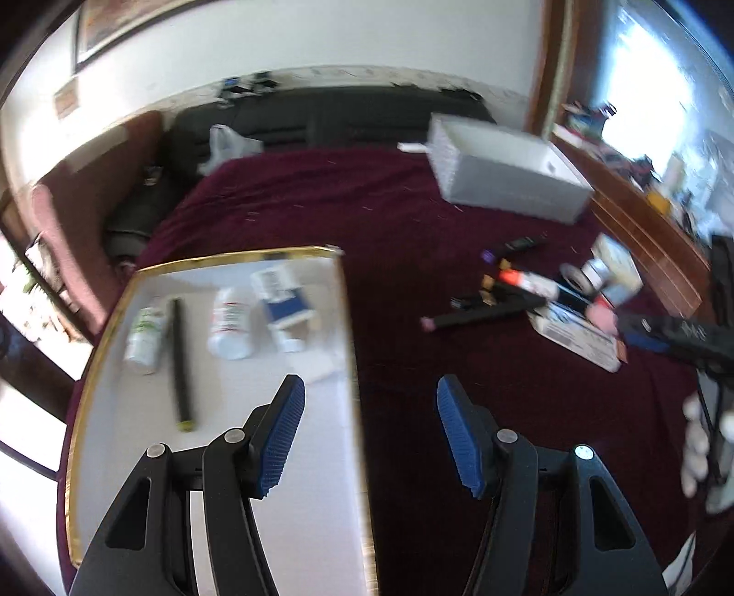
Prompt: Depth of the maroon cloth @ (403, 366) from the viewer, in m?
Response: about 0.231 m

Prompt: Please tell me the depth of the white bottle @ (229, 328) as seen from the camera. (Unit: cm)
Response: about 20.5 cm

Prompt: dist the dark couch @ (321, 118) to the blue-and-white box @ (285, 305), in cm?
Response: about 129.4 cm

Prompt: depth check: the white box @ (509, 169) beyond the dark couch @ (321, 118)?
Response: no

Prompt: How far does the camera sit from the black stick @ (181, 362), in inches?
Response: about 7.9 in

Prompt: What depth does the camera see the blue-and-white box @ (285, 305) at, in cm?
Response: about 22.1 cm

